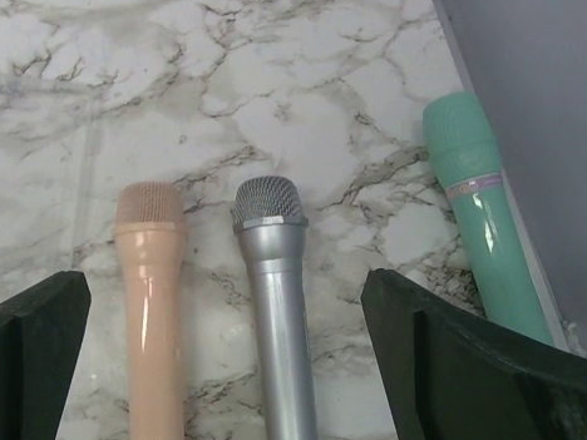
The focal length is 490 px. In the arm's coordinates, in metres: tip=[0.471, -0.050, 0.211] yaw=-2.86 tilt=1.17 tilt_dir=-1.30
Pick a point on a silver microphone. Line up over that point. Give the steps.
Silver microphone: at (271, 222)
Going straight down, the gripper lands at: (234, 331)
Gap right in the picture ≈ 0.024 m
Gap up in the picture ≈ 0.062 m
Picture right, in the arm's axes = (cos(yaw), sin(yaw)) = (cos(-2.86), sin(-2.86)) = (-0.961, -0.278)
Picture up, in the arm's axes = (-sin(yaw), cos(yaw)) = (0.278, -0.961)
Move = gap right × picture right + gap up × picture up = 0.024 × (-0.961, -0.278) + 0.062 × (0.278, -0.961) = (-0.006, -0.066) m
Goal = tip + move = (0.471, -0.050) + (-0.006, -0.066) = (0.465, -0.116) m
Distance to move = √((-0.006)² + (-0.066)²) = 0.066 m
Lined up before the move (within 0.02 m)? 0.066 ≥ 0.02, so no
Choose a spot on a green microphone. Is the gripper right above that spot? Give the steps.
Green microphone: at (463, 149)
Going straight down, the gripper lands at: (234, 331)
Gap right in the picture ≈ 0.155 m
Gap up in the picture ≈ 0.114 m
Picture right, in the arm's axes = (cos(yaw), sin(yaw)) = (cos(-2.86), sin(-2.86)) = (-0.961, -0.278)
Picture up, in the arm's axes = (-sin(yaw), cos(yaw)) = (0.278, -0.961)
Move = gap right × picture right + gap up × picture up = 0.155 × (-0.961, -0.278) + 0.114 × (0.278, -0.961) = (-0.117, -0.153) m
Goal = tip + move = (0.471, -0.050) + (-0.117, -0.153) = (0.354, -0.203) m
Distance to move = √((-0.117)² + (-0.153)²) = 0.193 m
Lined up (within 0.02 m)? 0.193 ≥ 0.02, so no
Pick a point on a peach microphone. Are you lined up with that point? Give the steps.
Peach microphone: at (151, 225)
Going straight down, the gripper lands at: (234, 331)
Gap right in the picture ≈ -0.050 m
Gap up in the picture ≈ 0.061 m
Picture right, in the arm's axes = (cos(yaw), sin(yaw)) = (cos(-2.86), sin(-2.86)) = (-0.961, -0.278)
Picture up, in the arm's axes = (-sin(yaw), cos(yaw)) = (0.278, -0.961)
Move = gap right × picture right + gap up × picture up = -0.050 × (-0.961, -0.278) + 0.061 × (0.278, -0.961) = (0.065, -0.045) m
Goal = tip + move = (0.471, -0.050) + (0.065, -0.045) = (0.536, -0.095) m
Distance to move = √(0.065² + (-0.045)²) = 0.079 m
Lined up (within 0.02 m)? 0.079 ≥ 0.02, so no
